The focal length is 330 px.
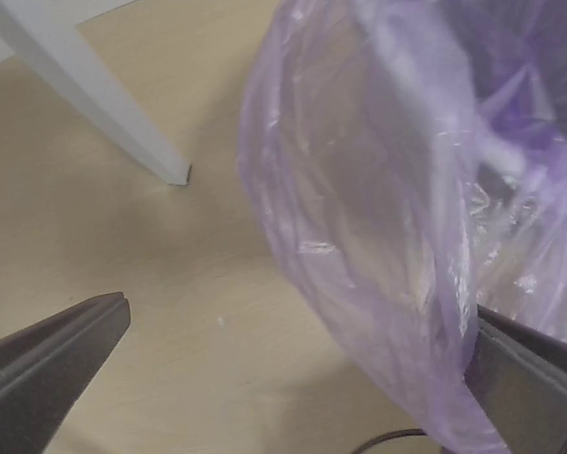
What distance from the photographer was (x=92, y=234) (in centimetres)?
34.8

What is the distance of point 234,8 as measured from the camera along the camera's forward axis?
0.40m

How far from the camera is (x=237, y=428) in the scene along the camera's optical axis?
12.06 inches

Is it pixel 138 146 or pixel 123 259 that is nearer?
pixel 138 146

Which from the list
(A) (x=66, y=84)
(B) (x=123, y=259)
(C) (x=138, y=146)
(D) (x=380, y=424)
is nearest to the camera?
(A) (x=66, y=84)

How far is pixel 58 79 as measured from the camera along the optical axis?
15.3 cm

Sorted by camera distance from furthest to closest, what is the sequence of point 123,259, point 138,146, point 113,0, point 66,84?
1. point 113,0
2. point 123,259
3. point 138,146
4. point 66,84

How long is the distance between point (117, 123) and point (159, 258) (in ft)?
0.55

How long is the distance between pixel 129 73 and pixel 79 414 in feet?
1.34

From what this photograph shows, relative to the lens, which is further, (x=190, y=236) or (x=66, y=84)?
(x=190, y=236)

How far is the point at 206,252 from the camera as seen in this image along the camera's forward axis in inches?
13.38

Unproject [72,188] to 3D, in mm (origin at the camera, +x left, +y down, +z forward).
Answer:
(252, -35, 360)

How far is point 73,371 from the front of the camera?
75 millimetres

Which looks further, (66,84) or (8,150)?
(8,150)

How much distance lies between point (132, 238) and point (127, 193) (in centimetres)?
5.2

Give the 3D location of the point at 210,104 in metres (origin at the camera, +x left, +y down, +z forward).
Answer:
(0.088, -0.142, 0.370)

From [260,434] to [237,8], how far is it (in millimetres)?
506

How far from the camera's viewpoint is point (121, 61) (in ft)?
1.28

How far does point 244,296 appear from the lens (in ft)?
1.08

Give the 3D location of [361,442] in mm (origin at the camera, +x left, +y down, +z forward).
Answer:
(-71, 205, 298)

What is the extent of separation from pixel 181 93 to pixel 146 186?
0.404ft

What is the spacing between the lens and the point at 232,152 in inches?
14.09

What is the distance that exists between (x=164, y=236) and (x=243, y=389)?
0.17 m
